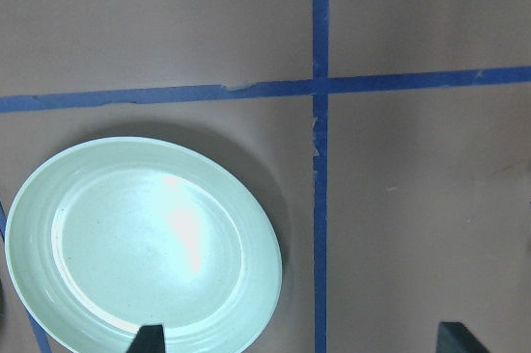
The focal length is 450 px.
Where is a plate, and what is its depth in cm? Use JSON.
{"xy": [131, 232], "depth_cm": 33.1}
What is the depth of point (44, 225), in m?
0.324
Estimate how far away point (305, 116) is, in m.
0.296
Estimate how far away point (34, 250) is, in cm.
33.0
